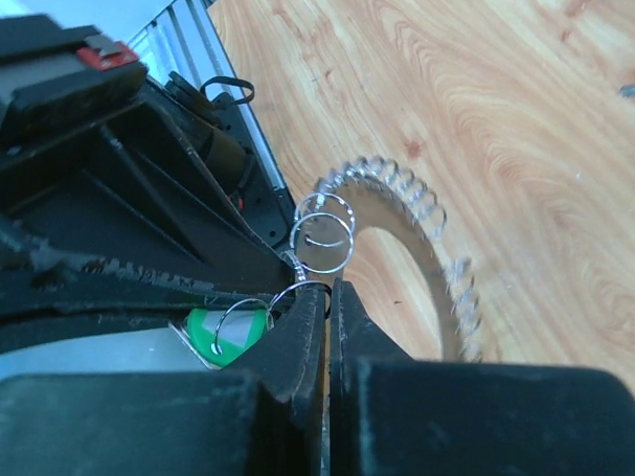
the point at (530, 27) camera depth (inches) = 13.8
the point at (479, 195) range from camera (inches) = 13.2
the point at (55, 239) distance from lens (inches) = 4.2
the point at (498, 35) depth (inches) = 14.3
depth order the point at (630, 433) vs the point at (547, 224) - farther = point at (547, 224)
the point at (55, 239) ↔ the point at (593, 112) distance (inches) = 13.5
